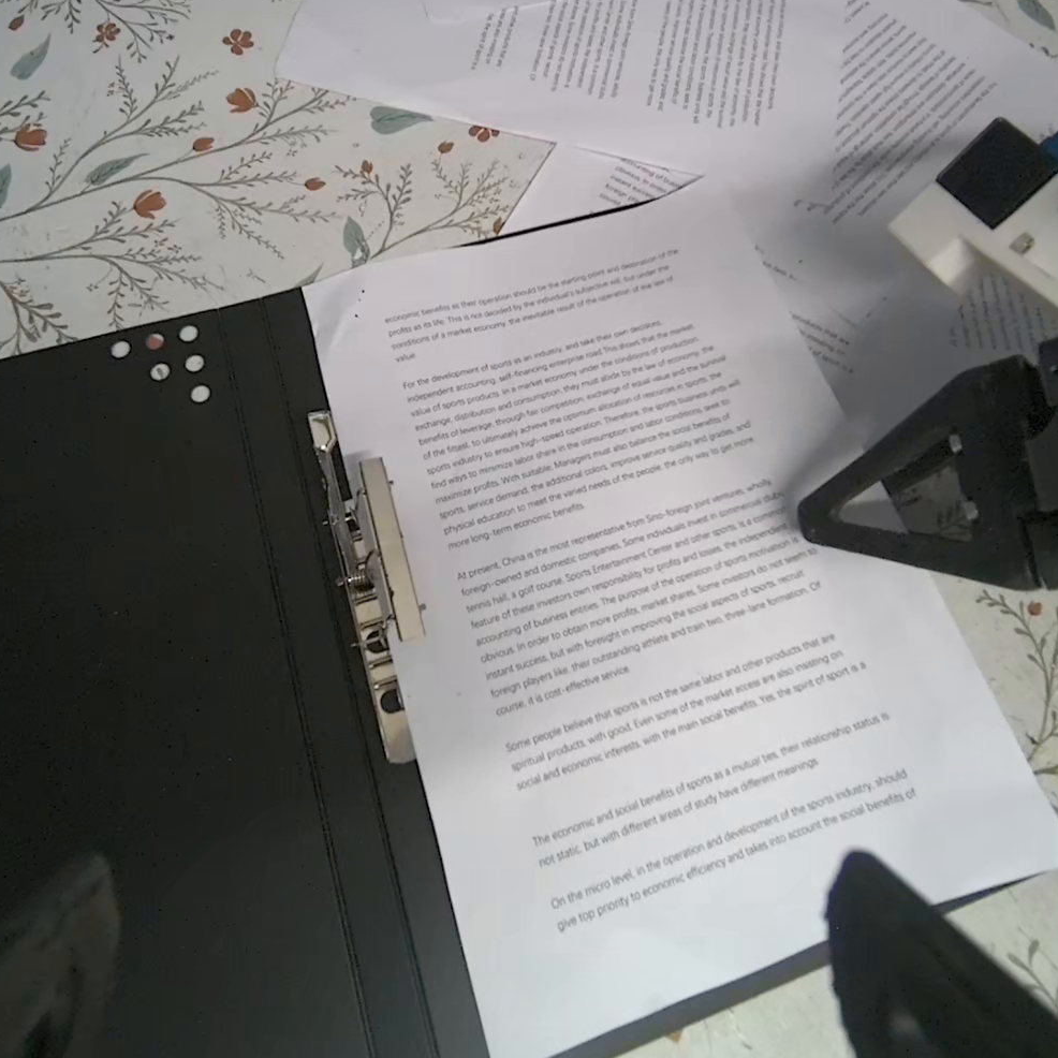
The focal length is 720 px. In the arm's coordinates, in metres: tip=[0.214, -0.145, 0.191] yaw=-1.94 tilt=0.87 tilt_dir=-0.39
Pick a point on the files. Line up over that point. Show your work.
Files: pixel (643, 620)
Spot straight below the gripper: (449, 844)
Gap right in the image ≈ 0.077 m
Gap up in the image ≈ 0.075 m
Image right, in the arm's axes = (cos(yaw), sin(yaw)) = (cos(-1.94), sin(-1.94)) = (-0.361, -0.933)
Image up, in the arm's axes = (-sin(yaw), cos(yaw)) = (0.933, -0.361)
Move = gap right × image right + gap up × image up = 0.077 × (-0.361, -0.933) + 0.075 × (0.933, -0.361) = (0.042, -0.099) m
Target = tip + move = (0.214, -0.145) + (0.042, -0.099) = (0.256, -0.244) m
Length of the move = √(0.042² + (-0.099)²) = 0.108 m
Lined up before the move (within 0.02 m)? 0.108 ≥ 0.02, so no
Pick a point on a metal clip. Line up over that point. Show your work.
Metal clip: pixel (369, 564)
Spot straight below the gripper: (449, 844)
Gap right in the image ≈ -0.032 m
Gap up in the image ≈ 0.095 m
Image right, in the arm's axes = (cos(yaw), sin(yaw)) = (cos(-1.94), sin(-1.94)) = (-0.361, -0.933)
Image up, in the arm's axes = (-sin(yaw), cos(yaw)) = (0.933, -0.361)
Move = gap right × image right + gap up × image up = -0.032 × (-0.361, -0.933) + 0.095 × (0.933, -0.361) = (0.100, -0.004) m
Target = tip + move = (0.214, -0.145) + (0.100, -0.004) = (0.314, -0.149) m
Length of the move = √(0.100² + (-0.004)²) = 0.100 m
Lined up before the move (within 0.02 m)? 0.100 ≥ 0.02, so no
